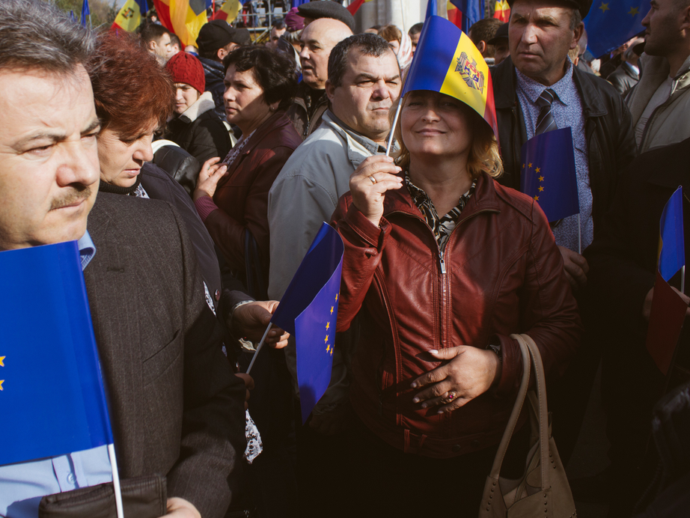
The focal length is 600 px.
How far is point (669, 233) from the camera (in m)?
1.87
